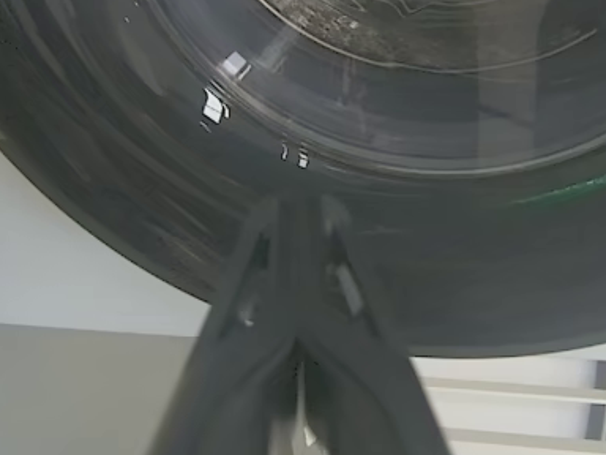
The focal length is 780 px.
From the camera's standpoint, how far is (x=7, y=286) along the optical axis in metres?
0.510

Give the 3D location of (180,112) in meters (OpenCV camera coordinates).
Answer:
(-0.057, -0.053, 0.358)

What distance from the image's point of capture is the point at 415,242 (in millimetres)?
368

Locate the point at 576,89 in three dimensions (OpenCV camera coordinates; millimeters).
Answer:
(121, -60, 335)

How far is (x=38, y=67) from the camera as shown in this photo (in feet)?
1.093

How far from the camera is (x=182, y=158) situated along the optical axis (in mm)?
365

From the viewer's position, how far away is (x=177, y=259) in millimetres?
387

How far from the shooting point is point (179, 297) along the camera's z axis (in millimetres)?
486

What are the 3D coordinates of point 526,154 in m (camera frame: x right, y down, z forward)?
(0.101, -0.033, 0.347)

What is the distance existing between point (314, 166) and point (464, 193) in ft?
0.230

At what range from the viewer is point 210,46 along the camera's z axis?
360 mm

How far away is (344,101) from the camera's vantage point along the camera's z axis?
1.207ft

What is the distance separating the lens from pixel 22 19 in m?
0.322
